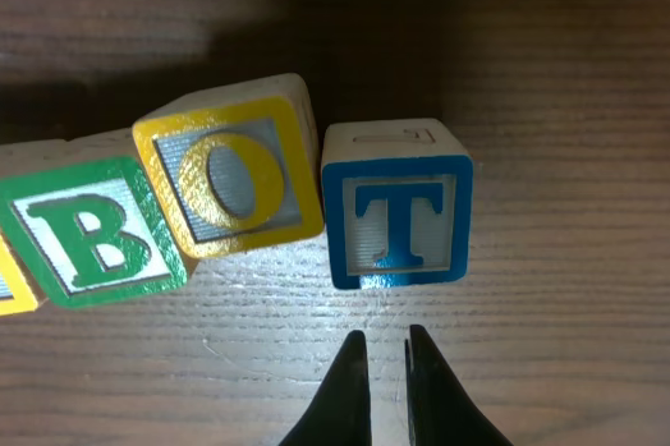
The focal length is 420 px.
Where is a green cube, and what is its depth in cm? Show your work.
Location: (78, 215)
Opposite edges: (16, 250), (162, 218)
Apparent size = sqrt((162 - 16)**2 + (250 - 218)**2) = 149 px
Actual size ~ 3.0 cm
Depth = focal length * actual size / apparent size = 420 * 3.0 / 149 = 8.5 cm
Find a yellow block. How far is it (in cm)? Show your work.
Location: (200, 122)
Opposite edges: (154, 192), (310, 163)
Apparent size = sqrt((310 - 154)**2 + (192 - 163)**2) = 159 px
Actual size ~ 3.0 cm
Depth = focal length * actual size / apparent size = 420 * 3.0 / 159 = 7.9 cm
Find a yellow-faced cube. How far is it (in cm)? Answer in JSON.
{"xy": [225, 143], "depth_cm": 7.6}
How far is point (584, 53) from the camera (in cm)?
10.4
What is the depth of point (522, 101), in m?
0.11
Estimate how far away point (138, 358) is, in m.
0.13
